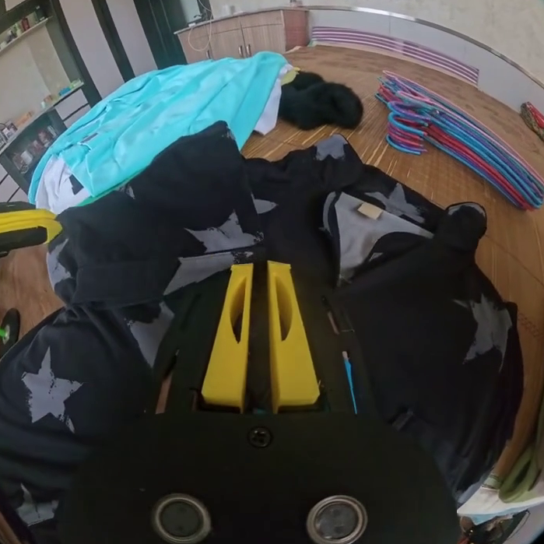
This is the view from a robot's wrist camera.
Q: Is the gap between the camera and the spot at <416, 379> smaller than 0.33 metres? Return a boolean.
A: true
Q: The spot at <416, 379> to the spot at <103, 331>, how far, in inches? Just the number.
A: 11.6
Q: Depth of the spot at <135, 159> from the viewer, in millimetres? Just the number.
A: 258
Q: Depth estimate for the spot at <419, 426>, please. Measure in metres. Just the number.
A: 0.121
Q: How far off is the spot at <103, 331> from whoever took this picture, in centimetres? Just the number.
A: 18.0
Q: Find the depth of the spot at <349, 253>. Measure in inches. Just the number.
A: 8.4
